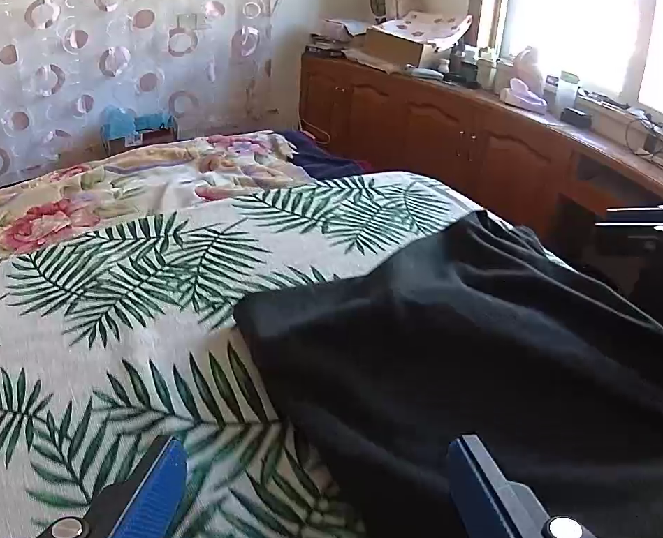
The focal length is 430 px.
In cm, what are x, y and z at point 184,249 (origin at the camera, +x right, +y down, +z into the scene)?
(-10.7, -1.6, 30.6)

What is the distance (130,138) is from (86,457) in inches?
69.01

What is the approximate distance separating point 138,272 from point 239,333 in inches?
3.85

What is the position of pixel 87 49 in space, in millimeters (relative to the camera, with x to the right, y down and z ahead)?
(-1003, -980, 1451)

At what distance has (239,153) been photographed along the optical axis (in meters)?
1.213

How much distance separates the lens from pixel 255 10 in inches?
69.01

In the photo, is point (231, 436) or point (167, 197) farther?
point (167, 197)

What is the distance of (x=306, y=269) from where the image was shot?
0.296m

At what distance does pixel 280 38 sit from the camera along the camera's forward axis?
1902 mm

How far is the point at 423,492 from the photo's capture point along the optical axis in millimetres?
147

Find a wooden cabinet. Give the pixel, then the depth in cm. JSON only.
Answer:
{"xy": [466, 123], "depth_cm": 141.6}

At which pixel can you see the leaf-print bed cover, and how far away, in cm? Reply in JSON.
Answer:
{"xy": [61, 369], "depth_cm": 20.0}

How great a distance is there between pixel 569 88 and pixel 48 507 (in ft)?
5.820

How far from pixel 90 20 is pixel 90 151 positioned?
0.606 m

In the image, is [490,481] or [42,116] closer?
[490,481]

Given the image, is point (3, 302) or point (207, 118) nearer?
point (3, 302)

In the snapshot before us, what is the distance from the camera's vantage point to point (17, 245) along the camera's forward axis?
0.749m

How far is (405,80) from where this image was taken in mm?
1575

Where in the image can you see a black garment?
(501, 369)

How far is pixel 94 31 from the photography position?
4.692 ft
